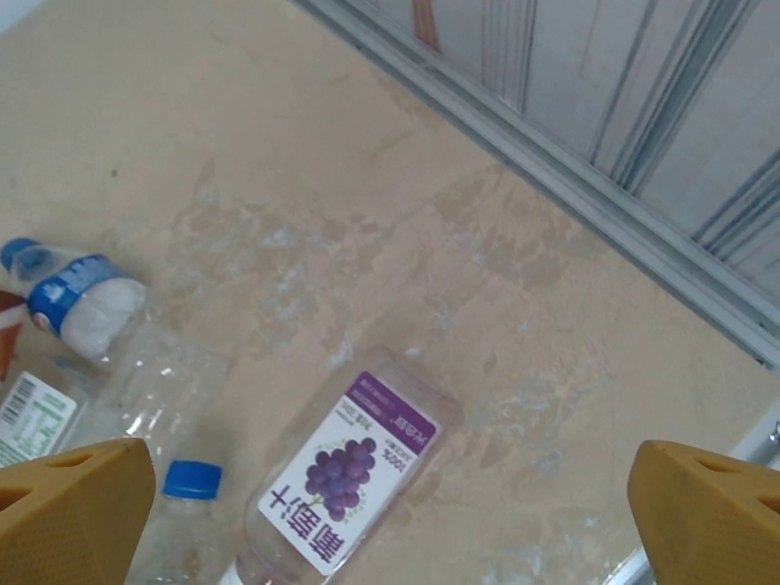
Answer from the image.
**Question:** Rotate the picture 90 degrees clockwise. Does the grape-label bottle at (367, 441) end up below or above the blue cap at (193, 480)?
**Answer:** below

**Question:** In a copy of this image mirrored left-to-right, is the grape-label bottle at (367, 441) to the left or right of the blue cap at (193, 480)?
**Answer:** left

**Question:** Does a leftward nudge carry the blue-capped bottle at (82, 297) away from the centre or toward the centre of the image?
**Answer:** away from the centre

